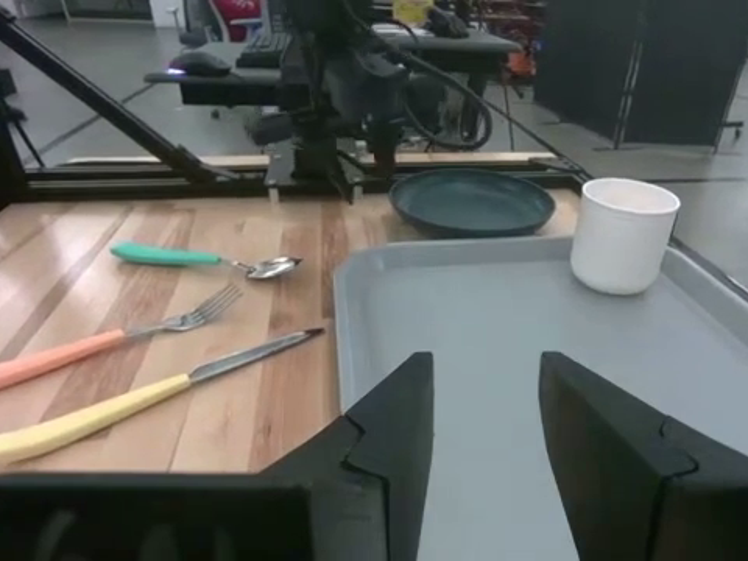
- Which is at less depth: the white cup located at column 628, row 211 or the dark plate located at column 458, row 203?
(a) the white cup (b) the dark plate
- (a)
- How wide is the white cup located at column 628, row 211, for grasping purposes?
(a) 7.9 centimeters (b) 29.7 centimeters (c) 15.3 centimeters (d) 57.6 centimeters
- (a)
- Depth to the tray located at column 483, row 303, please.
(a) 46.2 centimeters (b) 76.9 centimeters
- (a)
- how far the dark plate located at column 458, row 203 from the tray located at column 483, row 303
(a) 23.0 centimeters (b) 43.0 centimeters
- (a)
